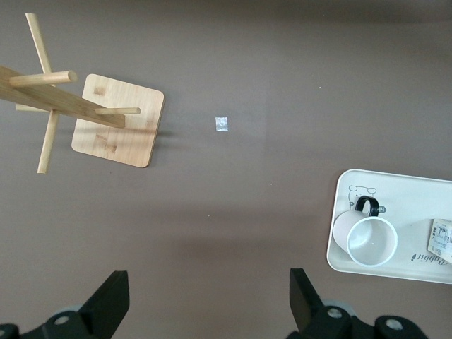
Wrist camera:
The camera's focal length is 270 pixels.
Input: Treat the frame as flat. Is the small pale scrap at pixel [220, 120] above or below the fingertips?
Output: above
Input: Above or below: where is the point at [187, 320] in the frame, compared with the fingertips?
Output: below
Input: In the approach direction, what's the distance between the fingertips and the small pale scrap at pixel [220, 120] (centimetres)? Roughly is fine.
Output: 41 centimeters
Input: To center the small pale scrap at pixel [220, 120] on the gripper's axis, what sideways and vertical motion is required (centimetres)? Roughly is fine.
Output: left 1 centimeter; up 13 centimeters
